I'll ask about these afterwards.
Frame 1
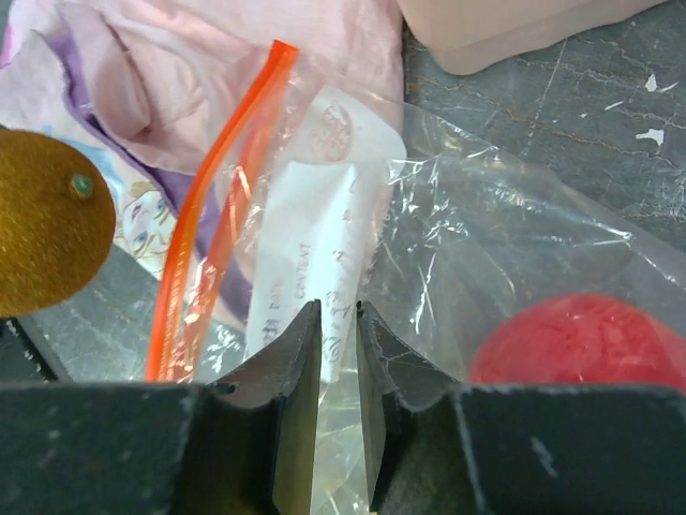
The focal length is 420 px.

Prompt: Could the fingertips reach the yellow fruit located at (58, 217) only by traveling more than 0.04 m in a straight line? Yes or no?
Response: Yes

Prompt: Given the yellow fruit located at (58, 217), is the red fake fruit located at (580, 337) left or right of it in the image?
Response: Right

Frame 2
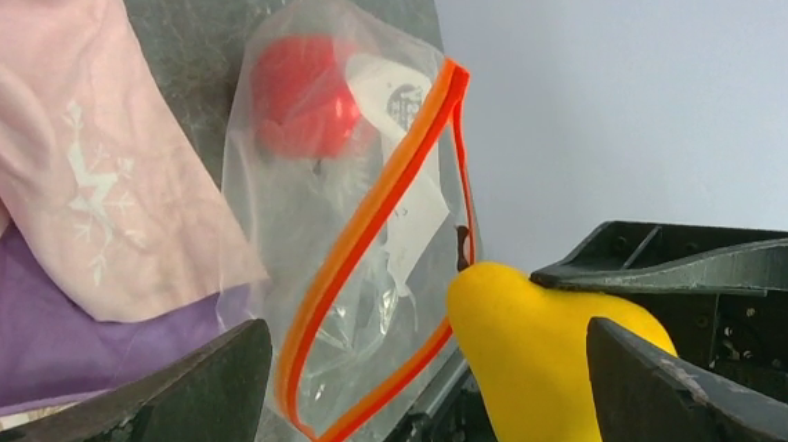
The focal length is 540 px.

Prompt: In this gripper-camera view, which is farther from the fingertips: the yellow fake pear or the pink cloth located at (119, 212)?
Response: The pink cloth

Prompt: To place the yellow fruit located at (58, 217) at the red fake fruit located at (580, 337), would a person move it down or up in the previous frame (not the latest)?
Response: Down

